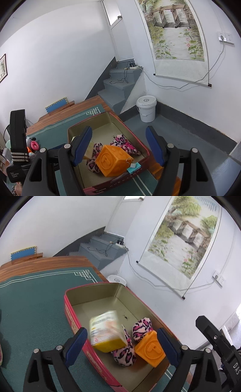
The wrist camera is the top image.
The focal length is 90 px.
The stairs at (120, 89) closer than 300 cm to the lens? Yep.
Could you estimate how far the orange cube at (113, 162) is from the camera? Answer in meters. 0.151
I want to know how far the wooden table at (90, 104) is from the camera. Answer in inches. 24.2
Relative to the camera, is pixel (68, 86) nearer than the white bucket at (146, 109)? Nope.
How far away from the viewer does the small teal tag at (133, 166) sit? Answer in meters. 0.135
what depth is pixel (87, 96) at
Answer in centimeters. 206.4
